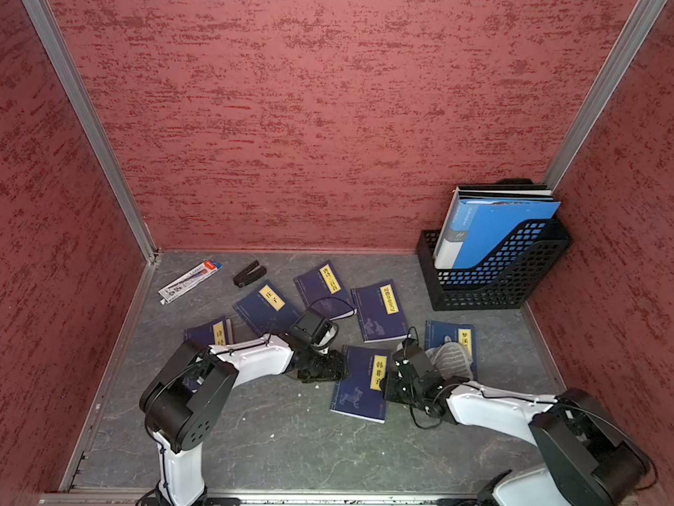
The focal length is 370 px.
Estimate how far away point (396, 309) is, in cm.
107.1
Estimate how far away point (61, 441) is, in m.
0.838
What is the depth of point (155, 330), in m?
1.047
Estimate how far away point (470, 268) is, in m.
1.074
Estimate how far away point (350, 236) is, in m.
1.214
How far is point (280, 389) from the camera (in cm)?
93.8
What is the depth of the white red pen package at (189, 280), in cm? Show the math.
Edges: (160, 298), (218, 261)
Real size ≈ 20.7 cm
Size in the image = sqrt((218 - 160)^2 + (298 - 261)^2) = 69 px
Distance from the camera = focal length * real size / size in the image = 370 * 20.7 / 69 = 111.0 cm
